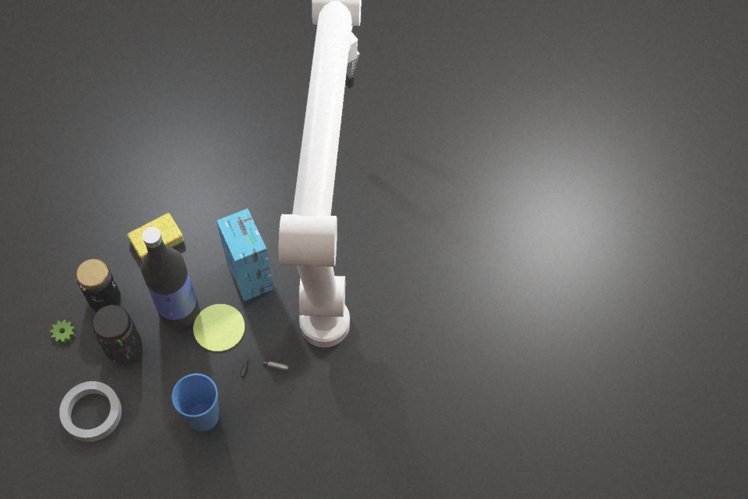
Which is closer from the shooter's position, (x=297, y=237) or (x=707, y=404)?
(x=297, y=237)

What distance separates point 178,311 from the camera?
6.620 ft

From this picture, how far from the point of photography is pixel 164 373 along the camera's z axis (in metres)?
2.041

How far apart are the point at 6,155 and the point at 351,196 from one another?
27.74 inches

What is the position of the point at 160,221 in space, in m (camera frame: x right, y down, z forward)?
(-0.413, -0.053, 2.150)

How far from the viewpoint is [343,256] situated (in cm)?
215.2

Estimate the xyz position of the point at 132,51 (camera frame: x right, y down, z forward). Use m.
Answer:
(-0.515, -0.423, 2.375)

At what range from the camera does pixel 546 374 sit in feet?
6.705

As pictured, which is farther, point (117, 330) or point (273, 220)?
point (273, 220)

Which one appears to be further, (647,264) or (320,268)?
(647,264)

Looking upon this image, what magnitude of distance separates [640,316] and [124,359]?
962 mm

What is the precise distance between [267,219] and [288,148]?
168 millimetres

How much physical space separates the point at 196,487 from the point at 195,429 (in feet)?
0.348

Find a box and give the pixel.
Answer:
(245, 254)

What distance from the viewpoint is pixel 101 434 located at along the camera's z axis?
1.967 m

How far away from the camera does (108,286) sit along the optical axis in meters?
2.024

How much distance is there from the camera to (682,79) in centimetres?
234.7

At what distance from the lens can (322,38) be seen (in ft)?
5.797
